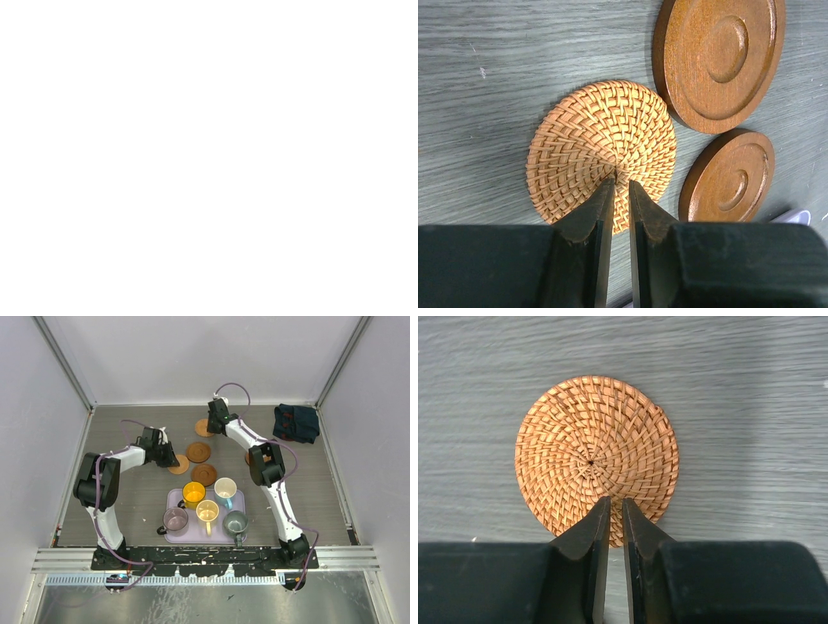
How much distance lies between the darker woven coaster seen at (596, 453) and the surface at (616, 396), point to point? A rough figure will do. 35 mm
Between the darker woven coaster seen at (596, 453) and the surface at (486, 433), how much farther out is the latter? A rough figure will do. 22 mm
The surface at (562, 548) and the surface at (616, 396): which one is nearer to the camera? the surface at (562, 548)
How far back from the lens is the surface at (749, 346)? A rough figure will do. 126 mm
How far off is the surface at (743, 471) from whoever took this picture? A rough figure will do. 134 mm
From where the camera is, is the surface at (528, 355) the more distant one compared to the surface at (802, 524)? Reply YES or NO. YES
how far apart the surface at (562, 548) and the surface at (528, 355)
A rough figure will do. 131 mm
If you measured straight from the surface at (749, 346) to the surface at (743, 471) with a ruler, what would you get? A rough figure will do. 64 mm
